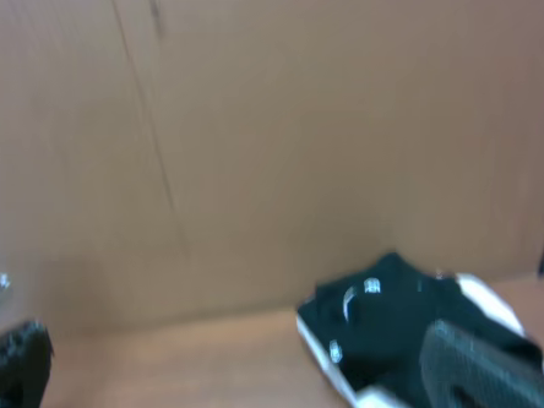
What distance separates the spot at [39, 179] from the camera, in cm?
58.7 cm
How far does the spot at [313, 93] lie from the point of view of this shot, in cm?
58.1 cm
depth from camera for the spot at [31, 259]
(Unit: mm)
669 mm
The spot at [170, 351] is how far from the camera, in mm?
731 mm
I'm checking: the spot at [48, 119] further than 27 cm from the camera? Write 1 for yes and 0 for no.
1
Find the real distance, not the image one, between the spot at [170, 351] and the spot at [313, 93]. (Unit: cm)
52.2 cm
